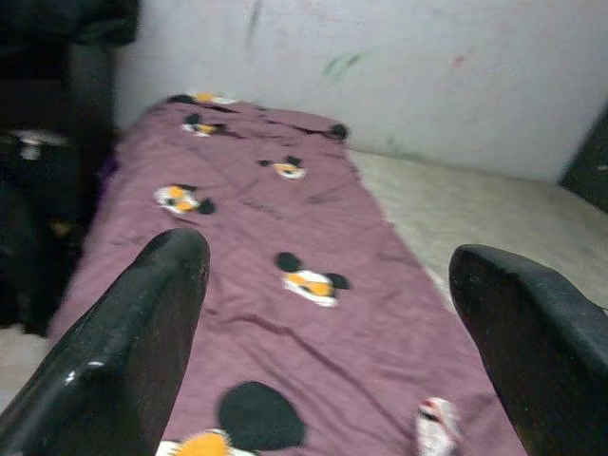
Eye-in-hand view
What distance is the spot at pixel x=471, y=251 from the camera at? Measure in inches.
3.6 inches.

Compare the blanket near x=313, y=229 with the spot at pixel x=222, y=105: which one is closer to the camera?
The blanket near x=313, y=229.

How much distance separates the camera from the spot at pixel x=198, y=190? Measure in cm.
85.4 centimetres.

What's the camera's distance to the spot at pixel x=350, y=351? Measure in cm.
56.2 centimetres.

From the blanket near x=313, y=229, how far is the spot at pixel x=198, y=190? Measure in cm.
26.9 centimetres.

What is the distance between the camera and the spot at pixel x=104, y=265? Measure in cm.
60.0 centimetres.

